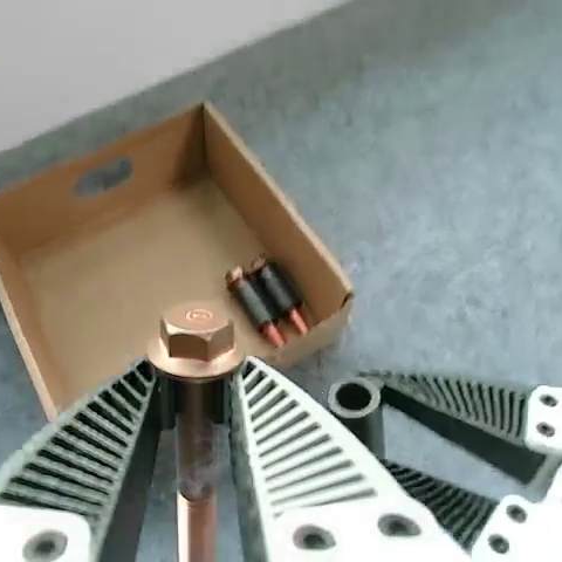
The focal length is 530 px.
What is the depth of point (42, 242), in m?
0.407
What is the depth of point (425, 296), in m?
0.374
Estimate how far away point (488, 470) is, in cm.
31.4
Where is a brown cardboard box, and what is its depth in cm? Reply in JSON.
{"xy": [128, 231], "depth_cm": 41.1}
